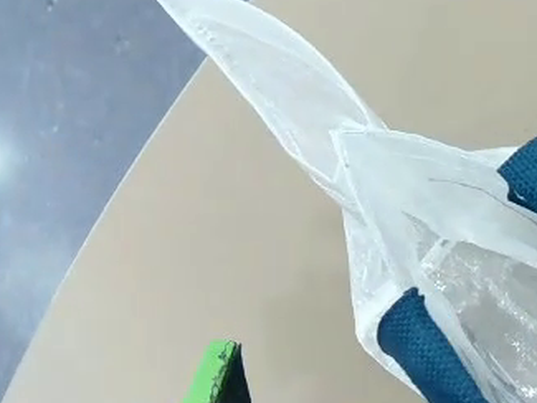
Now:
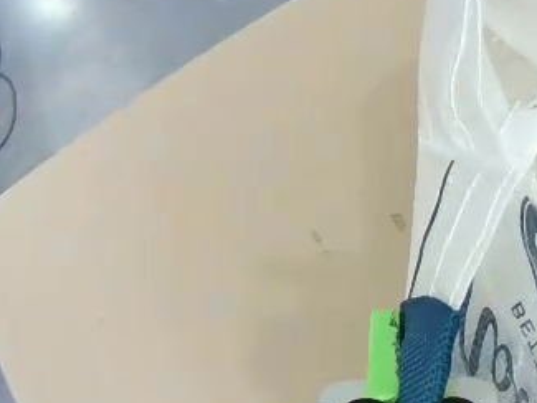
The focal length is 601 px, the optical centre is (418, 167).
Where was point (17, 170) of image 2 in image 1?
[0, 370]
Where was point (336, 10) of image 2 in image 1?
[93, 291]
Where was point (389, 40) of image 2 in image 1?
[145, 307]
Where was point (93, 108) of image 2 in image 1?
[35, 289]
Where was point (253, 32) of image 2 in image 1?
[45, 331]
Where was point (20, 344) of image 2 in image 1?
out of view
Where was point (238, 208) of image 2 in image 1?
out of view
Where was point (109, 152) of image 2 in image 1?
out of view
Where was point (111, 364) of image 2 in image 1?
out of view
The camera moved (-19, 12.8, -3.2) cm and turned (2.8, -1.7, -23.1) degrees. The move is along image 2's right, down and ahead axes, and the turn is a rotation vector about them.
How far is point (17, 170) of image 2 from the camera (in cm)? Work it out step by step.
Match in image 1: (0, 370)
Lens distortion: too large to triangulate
Estimated depth ≈ 139.9 cm
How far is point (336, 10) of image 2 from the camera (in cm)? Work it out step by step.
Match in image 1: (93, 291)
Lens distortion: too large to triangulate
Estimated depth ≈ 43.3 cm
